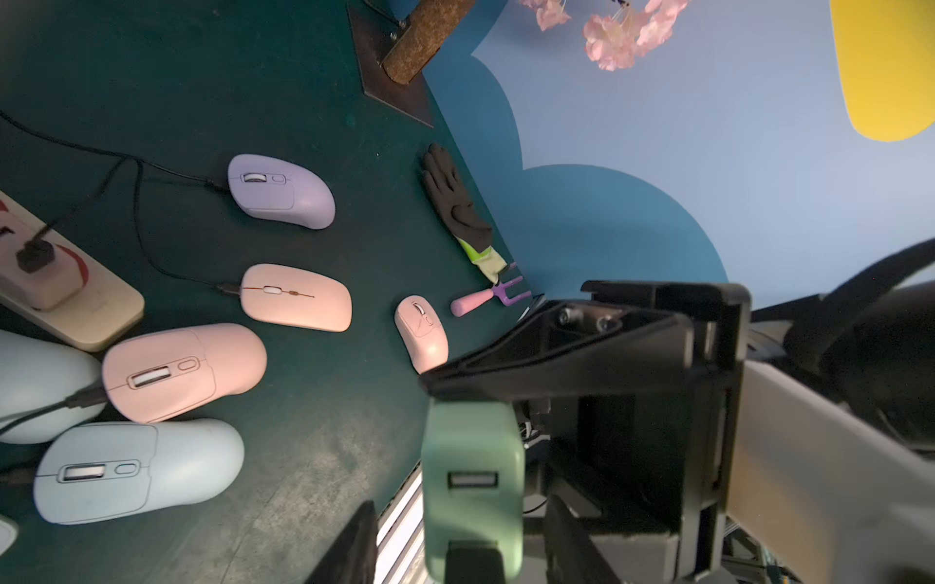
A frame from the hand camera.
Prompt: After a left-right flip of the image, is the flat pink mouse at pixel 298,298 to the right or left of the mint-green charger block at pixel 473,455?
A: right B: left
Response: A

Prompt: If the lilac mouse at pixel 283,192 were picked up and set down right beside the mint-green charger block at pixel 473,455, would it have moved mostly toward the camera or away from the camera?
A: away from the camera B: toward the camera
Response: B

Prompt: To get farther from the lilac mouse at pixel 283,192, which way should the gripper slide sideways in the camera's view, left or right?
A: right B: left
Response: A

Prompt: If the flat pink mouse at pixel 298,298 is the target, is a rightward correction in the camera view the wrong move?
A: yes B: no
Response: A

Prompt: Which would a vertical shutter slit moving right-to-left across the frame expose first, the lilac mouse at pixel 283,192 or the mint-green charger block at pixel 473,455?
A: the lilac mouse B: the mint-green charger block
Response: B

